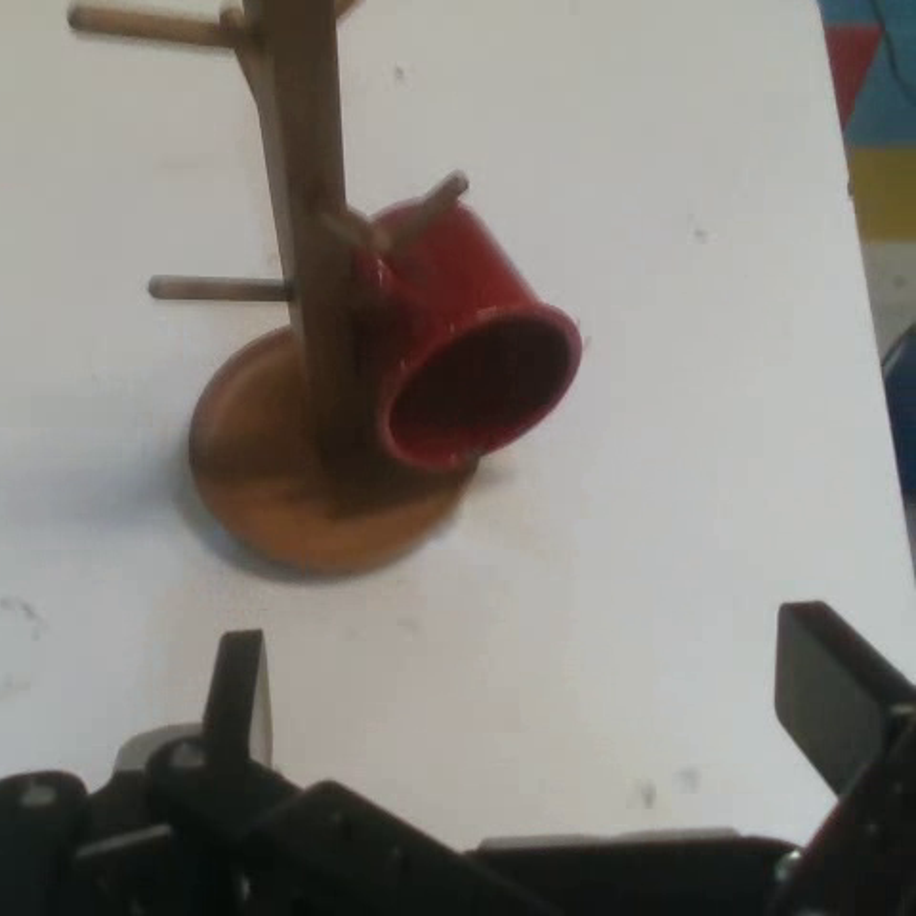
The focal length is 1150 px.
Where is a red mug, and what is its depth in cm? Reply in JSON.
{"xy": [472, 357], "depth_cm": 56.6}
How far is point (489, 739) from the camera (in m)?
0.520
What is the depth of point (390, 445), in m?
0.513
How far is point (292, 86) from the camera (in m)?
0.370
